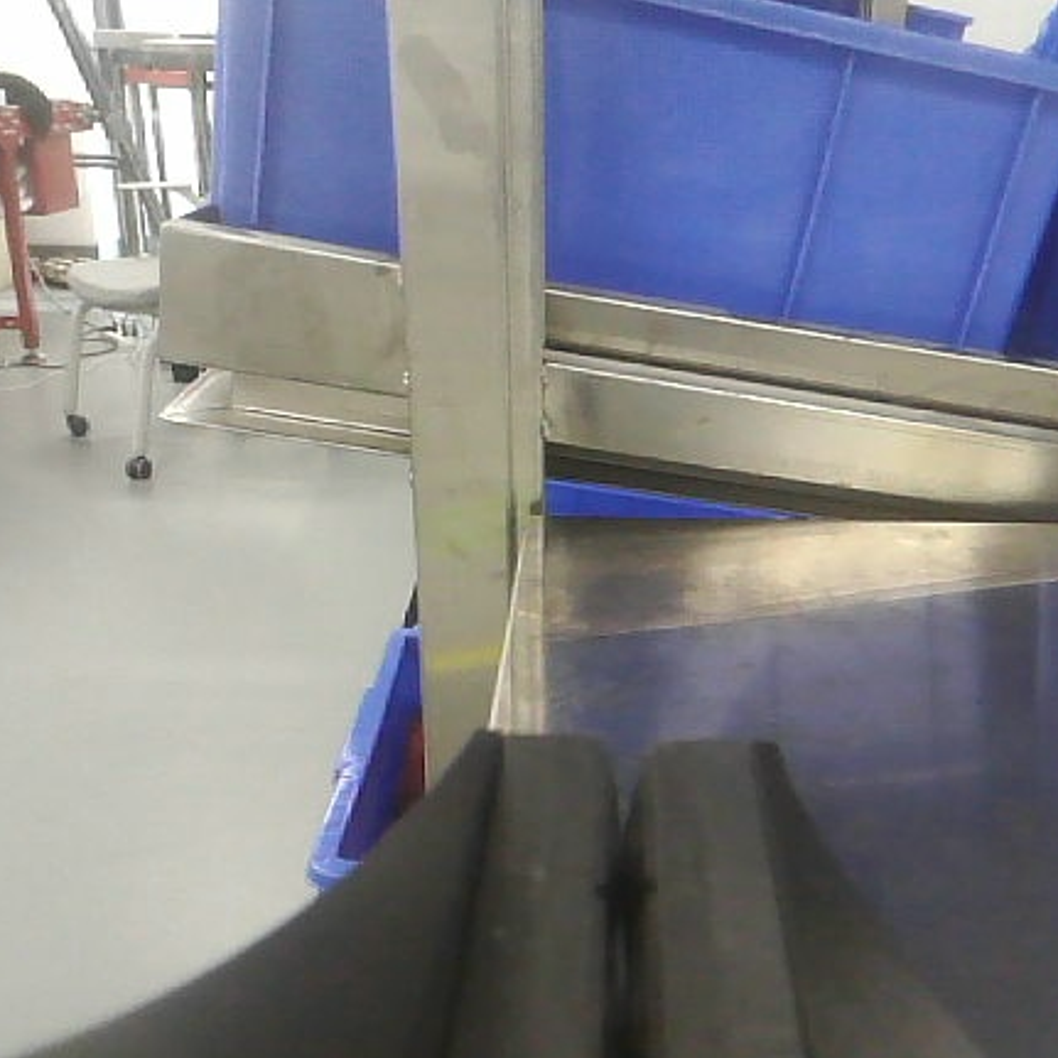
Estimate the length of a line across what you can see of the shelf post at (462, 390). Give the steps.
Actual span ≈ 6.4 cm
Edges: (410, 392), (540, 389)
Span in the image = √((540 − 410)² + (392 − 389)²) = 130 px
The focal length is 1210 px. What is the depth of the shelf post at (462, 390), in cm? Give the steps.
Distance from the camera = focal length × actual span / span in the image = 1210 × 6.4 / 130 = 59.6 cm
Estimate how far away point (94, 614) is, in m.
2.020
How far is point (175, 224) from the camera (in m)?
0.614
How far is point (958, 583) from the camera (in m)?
0.536
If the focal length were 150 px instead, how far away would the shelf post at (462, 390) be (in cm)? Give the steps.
Distance from the camera = focal length × actual span / span in the image = 150 × 6.4 / 130 = 7.4 cm
